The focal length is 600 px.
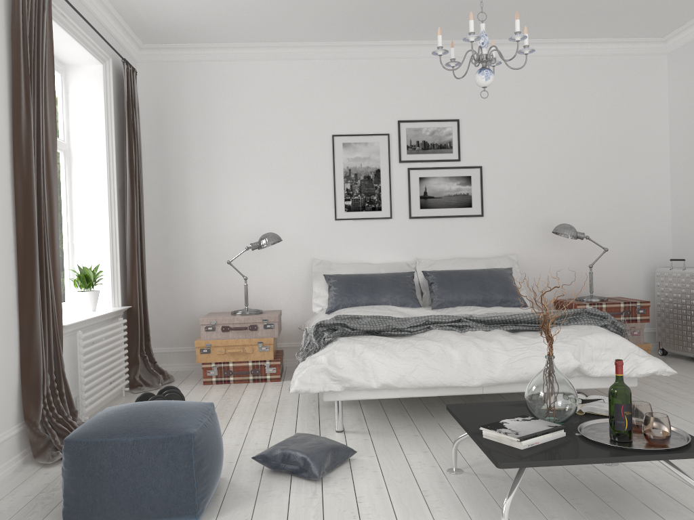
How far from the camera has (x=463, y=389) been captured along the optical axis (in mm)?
3489

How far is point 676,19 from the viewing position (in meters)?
5.34

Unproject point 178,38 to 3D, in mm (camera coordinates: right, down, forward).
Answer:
(-1510, -1990, 5387)

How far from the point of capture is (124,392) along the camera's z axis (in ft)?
15.3

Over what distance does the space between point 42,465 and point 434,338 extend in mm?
2261

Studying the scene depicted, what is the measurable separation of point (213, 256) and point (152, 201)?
77cm

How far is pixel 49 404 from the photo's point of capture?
3322 mm

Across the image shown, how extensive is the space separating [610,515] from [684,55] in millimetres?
4872

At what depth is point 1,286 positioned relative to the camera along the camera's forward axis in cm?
303

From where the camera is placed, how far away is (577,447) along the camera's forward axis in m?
2.20

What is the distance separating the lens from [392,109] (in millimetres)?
5733

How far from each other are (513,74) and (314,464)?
4434mm

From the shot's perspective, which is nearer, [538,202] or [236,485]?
[236,485]

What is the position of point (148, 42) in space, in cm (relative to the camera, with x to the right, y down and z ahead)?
(-181, -198, 548)

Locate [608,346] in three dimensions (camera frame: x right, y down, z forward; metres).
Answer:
(1.54, 0.51, 3.54)

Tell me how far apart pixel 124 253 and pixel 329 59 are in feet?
8.51

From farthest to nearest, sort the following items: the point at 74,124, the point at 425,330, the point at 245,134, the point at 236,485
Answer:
the point at 245,134 → the point at 74,124 → the point at 425,330 → the point at 236,485

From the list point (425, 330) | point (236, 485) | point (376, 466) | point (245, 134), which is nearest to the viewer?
point (236, 485)

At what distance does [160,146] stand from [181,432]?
383cm

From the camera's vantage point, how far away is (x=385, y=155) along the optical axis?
5726mm

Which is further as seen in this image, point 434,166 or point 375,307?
point 434,166

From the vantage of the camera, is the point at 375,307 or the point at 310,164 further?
the point at 310,164

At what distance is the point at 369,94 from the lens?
5.72 m
